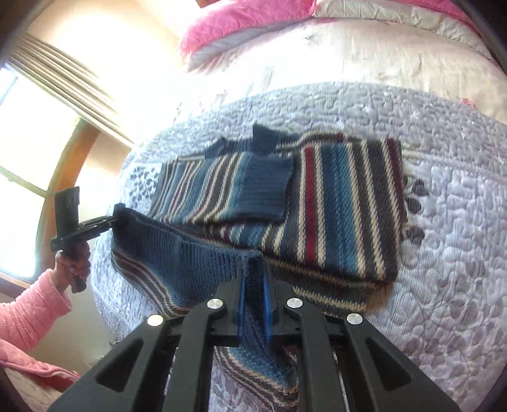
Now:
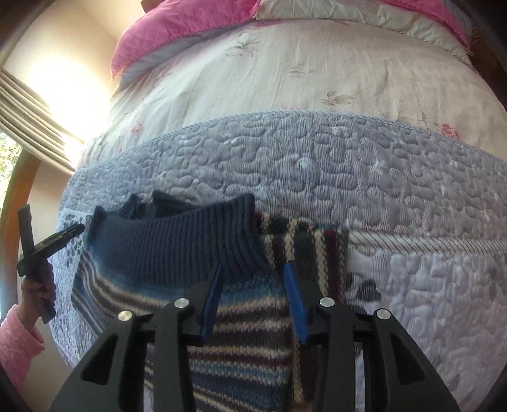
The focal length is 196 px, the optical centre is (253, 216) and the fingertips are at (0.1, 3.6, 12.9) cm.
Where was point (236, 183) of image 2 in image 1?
[321, 120]
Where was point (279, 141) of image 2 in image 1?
[349, 97]
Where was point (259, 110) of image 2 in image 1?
[331, 80]
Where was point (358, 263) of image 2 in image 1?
[409, 168]
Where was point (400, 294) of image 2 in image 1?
[442, 195]
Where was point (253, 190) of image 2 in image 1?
[333, 124]
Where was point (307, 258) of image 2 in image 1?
[377, 155]
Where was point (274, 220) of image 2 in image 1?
[351, 138]
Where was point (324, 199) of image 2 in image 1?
[382, 130]
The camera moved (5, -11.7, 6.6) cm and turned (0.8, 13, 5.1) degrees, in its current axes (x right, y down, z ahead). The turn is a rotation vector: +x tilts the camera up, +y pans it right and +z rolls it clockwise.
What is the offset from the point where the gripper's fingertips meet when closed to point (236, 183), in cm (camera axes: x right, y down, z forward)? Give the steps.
Same point in image 1: (321, 120)
Lens distortion: too large to triangulate
Estimated depth ≈ 22.5 cm
Right of the camera = (x − centre x) × depth ÷ focal length = (236 − 253) × 22.5 ÷ 196 = -2.0 cm
Down from the camera = (y − centre y) × depth ÷ focal length = (183 − 216) × 22.5 ÷ 196 = -3.8 cm
From the fingertips = (right, down, depth) − fingertips = (-2.0, -3.8, 22.5) − (0.1, 3.6, 12.9) = (-2.1, -7.4, 9.6) cm
Between the fingers? no
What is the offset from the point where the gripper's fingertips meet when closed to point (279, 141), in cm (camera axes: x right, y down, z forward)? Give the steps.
Same point in image 1: (349, 97)
Lens distortion: too large to triangulate
Estimated depth ≈ 21.4 cm
Right of the camera ≈ 3.1 cm
Down from the camera ≈ -8.7 cm
From the fingertips = (right, down, depth) − fingertips = (3.1, -8.7, 21.4) − (0.1, 3.6, 12.9) = (3.0, -12.3, 8.5) cm
Between the fingers? no
